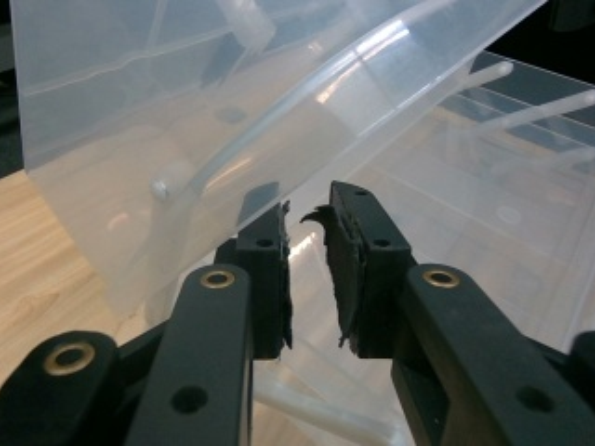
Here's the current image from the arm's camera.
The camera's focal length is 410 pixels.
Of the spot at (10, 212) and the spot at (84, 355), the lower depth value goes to the spot at (84, 355).
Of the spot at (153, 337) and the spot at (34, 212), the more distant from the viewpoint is the spot at (34, 212).
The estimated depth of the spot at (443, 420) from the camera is 69 mm.
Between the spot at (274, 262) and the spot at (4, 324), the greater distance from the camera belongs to the spot at (4, 324).
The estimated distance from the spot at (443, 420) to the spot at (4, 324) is 346 mm.
